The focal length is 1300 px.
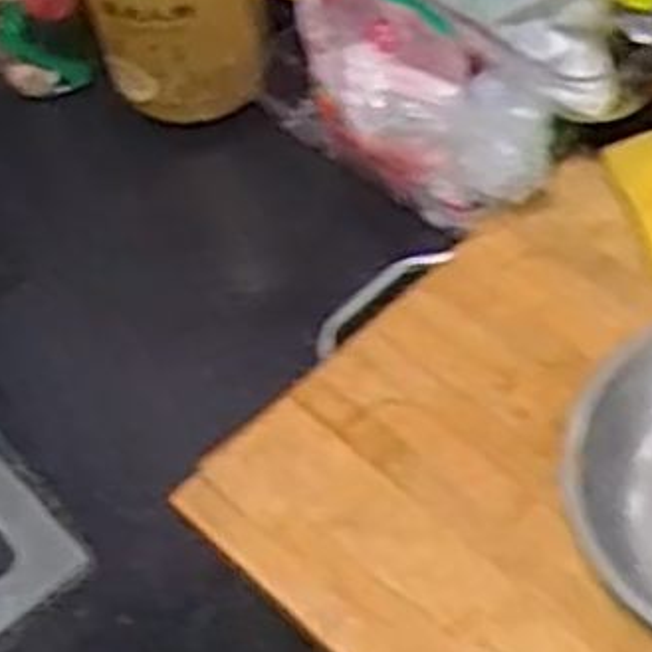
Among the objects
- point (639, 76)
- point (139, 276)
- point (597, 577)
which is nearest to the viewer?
point (597, 577)

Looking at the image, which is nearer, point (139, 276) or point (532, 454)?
point (532, 454)

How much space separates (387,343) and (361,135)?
126 millimetres

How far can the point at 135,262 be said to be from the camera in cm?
93.6

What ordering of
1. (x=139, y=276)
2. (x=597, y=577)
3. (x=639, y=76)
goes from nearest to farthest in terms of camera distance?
1. (x=597, y=577)
2. (x=639, y=76)
3. (x=139, y=276)

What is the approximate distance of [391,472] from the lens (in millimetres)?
686

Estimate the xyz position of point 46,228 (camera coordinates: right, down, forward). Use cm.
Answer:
(-20.1, -7.1, 96.7)

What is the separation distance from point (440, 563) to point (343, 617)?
0.182ft

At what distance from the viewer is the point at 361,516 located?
675 mm

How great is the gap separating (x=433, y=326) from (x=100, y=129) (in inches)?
12.02

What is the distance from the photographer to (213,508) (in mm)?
684

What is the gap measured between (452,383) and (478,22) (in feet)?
0.640

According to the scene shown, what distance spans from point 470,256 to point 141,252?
0.927 feet

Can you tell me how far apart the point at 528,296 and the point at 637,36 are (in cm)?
15.6

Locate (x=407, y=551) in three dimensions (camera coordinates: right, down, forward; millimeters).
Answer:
(41, 113, 658)

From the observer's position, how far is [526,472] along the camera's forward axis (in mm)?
672

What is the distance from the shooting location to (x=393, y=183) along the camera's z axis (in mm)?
783

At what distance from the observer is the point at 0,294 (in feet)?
3.308

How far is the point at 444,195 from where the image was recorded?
776mm

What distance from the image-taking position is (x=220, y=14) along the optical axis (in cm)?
76.7

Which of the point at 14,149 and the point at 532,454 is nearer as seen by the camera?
the point at 532,454

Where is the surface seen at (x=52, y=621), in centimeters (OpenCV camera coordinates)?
(-13.7, 14.9, 68.6)
